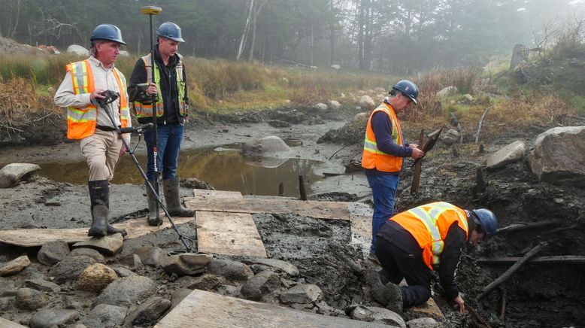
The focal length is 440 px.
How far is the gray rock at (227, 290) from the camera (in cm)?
324.6
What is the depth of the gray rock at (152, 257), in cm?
370.7
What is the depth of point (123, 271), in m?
3.391
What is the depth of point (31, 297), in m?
2.846
